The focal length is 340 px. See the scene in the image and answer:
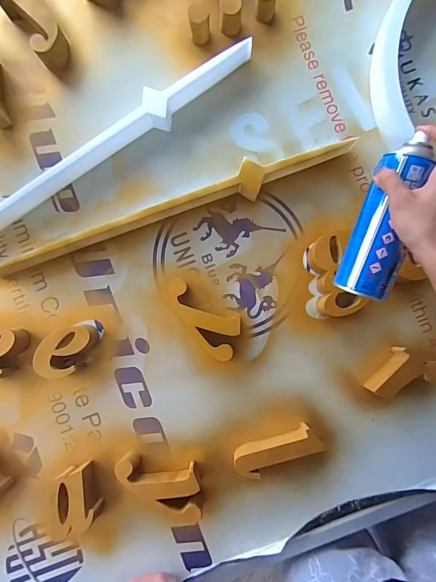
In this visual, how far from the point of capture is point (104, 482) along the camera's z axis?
0.52m

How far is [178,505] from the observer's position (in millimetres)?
481

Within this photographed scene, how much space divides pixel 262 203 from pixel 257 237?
5.6cm

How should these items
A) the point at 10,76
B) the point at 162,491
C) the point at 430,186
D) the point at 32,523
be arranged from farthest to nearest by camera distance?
the point at 10,76 → the point at 32,523 → the point at 162,491 → the point at 430,186

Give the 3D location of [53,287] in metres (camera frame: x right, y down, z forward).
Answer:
(-0.266, -0.005, 0.554)

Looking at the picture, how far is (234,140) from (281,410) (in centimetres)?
43.9

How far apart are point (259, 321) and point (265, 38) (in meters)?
0.47

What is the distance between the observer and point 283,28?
1.935 feet

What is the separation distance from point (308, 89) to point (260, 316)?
0.38 metres

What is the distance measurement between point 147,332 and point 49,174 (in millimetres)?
281

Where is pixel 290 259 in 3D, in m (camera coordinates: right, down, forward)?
(0.114, -0.049, 0.547)

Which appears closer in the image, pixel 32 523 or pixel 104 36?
pixel 32 523

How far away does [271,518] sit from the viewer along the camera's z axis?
516mm

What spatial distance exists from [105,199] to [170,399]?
0.34 metres

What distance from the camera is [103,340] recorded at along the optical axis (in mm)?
543

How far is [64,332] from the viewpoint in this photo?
507mm

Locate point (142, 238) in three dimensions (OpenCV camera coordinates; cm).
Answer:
(-12.1, -8.4, 55.5)

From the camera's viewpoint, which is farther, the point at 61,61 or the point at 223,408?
the point at 61,61

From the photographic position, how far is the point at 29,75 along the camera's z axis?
1.912ft

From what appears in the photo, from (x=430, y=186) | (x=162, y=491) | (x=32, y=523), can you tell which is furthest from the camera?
(x=32, y=523)

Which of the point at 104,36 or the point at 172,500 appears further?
the point at 104,36

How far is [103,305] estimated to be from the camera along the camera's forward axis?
54.6 centimetres

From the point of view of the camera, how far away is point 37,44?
0.54m
